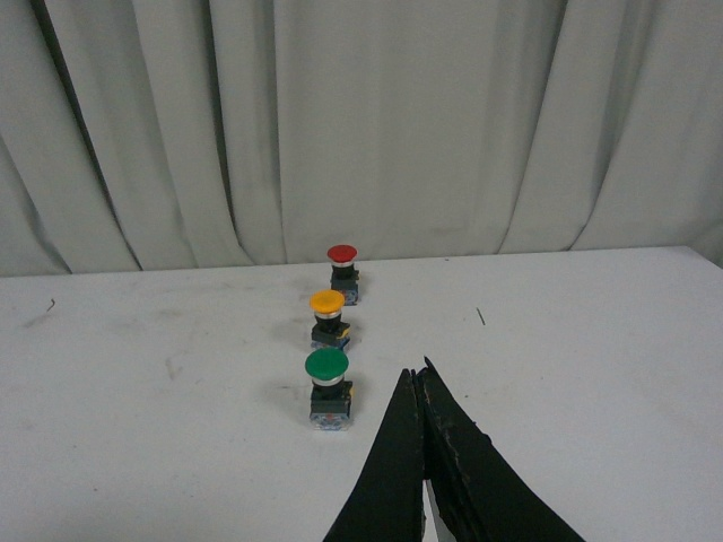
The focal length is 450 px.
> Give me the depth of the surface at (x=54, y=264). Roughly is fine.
Approximately 27 inches
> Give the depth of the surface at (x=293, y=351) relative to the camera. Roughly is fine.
Approximately 21 inches
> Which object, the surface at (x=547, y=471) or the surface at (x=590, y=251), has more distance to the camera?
The surface at (x=590, y=251)
